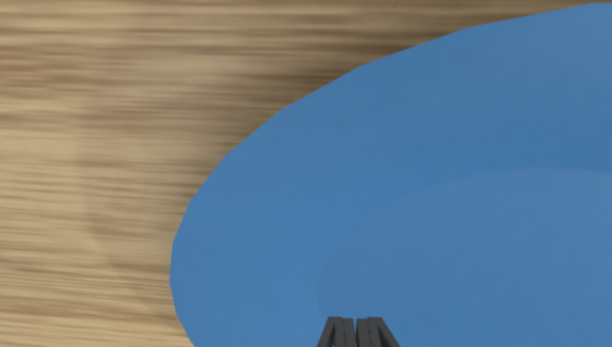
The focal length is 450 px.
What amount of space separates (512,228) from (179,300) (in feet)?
0.382

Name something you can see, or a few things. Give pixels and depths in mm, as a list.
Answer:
- plate [420,199]: 138 mm

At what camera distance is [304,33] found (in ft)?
0.363

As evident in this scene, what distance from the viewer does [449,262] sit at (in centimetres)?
15.6

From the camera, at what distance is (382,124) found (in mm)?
109

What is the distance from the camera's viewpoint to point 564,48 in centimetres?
8.9

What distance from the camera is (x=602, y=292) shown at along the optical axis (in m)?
0.157

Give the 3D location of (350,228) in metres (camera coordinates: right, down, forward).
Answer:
(0.015, 0.018, 0.149)

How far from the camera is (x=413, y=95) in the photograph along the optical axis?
0.100m

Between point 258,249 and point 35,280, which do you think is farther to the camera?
point 35,280

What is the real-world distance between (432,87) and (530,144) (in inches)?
1.42

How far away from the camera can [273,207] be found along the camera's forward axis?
0.133 meters

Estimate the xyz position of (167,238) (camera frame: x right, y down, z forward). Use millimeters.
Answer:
(-52, 24, 171)

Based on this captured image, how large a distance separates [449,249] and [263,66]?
0.086m

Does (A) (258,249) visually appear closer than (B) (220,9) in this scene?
No

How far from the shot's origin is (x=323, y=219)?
0.466ft

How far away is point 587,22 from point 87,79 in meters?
0.121

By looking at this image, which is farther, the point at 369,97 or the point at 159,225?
the point at 159,225
